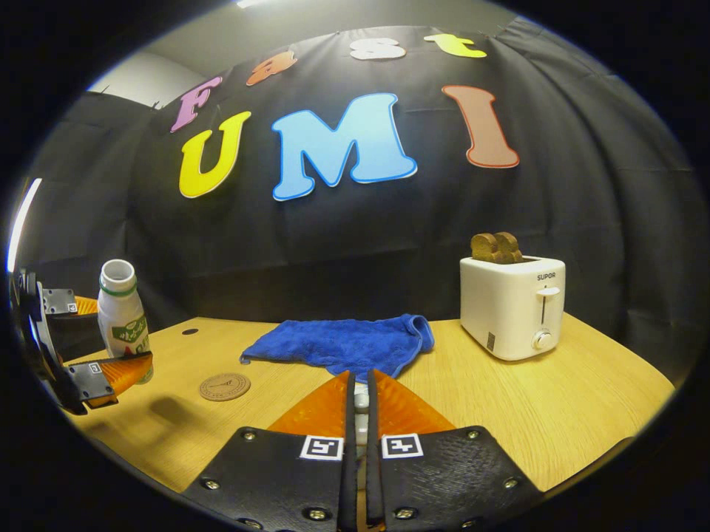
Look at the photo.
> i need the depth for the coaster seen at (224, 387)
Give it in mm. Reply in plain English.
From the viewpoint of this photo, the coaster seen at (224, 387) is 271mm away.
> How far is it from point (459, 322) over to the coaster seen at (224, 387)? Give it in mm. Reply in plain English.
Point (459, 322) and the coaster seen at (224, 387) are 480mm apart.
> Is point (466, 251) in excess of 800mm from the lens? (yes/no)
no
